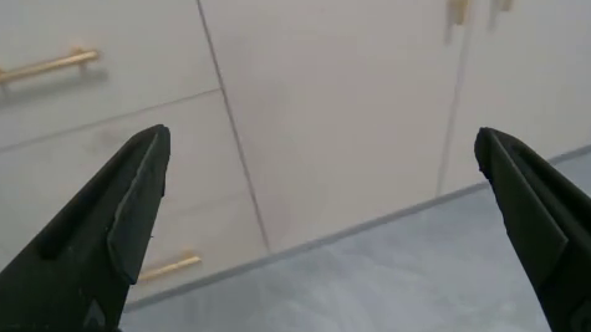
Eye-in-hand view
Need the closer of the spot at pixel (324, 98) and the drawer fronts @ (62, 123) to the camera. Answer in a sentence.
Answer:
The nearer to the camera, of the spot at pixel (324, 98) and the drawer fronts @ (62, 123), is the drawer fronts @ (62, 123).
